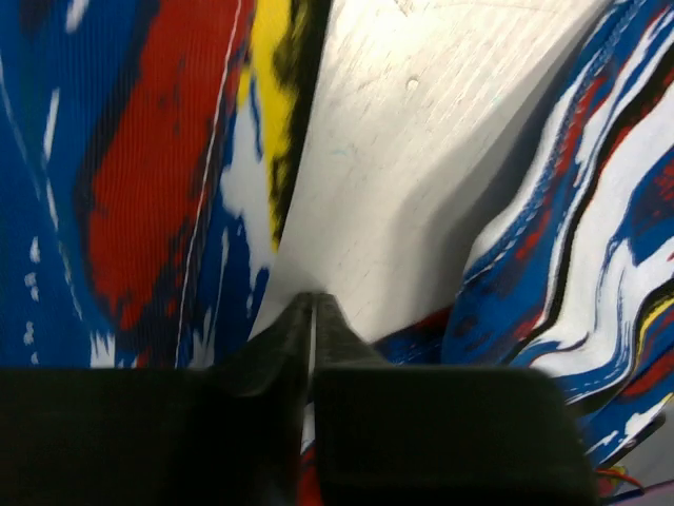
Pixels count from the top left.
From the lens, the trousers located at (159, 179) is about 10.8 cm away.
From the lens, point (52, 64) is about 8.5 cm away.
From the lens, point (87, 78) is about 8.8 cm away.
From the lens, point (586, 216) is about 16.1 cm away.
